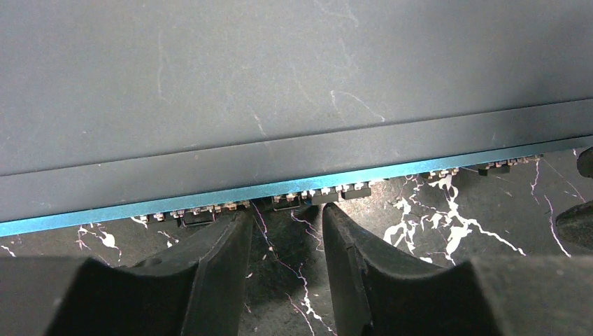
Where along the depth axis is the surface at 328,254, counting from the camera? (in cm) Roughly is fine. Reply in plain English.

Seen from the camera, the surface at 328,254 lies at a depth of 13 centimeters.

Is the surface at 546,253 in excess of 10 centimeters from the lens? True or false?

true

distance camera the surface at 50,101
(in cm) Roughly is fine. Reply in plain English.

The depth of the surface at 50,101 is 10 centimeters.

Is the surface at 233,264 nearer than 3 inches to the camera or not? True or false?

false

